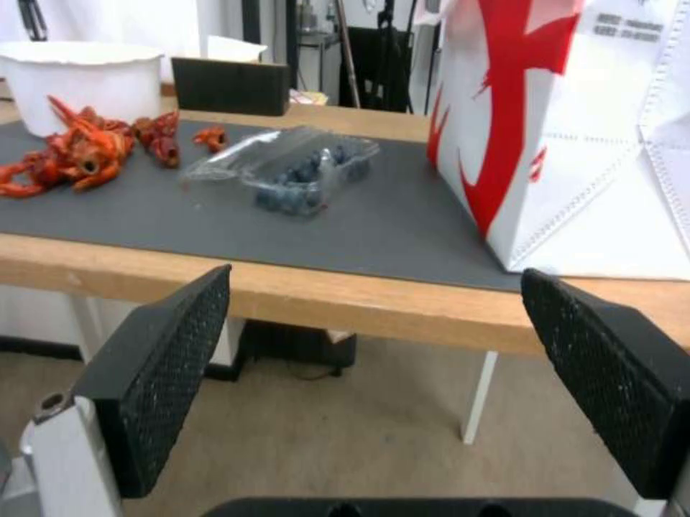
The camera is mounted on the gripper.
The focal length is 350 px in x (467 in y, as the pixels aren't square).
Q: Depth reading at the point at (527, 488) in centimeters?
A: Close to 105.2 cm.
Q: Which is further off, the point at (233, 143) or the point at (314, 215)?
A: The point at (233, 143) is the farther one.
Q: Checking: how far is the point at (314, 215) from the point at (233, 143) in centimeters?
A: I'd say 25.7 cm.
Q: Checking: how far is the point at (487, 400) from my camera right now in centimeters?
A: 129.1 cm.
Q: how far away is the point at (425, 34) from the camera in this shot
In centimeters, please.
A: 258.4 cm or so.
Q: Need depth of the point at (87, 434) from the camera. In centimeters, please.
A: Close to 6.1 cm.
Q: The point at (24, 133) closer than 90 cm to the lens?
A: Yes.
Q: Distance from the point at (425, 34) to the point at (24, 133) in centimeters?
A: That's roughly 257.5 cm.
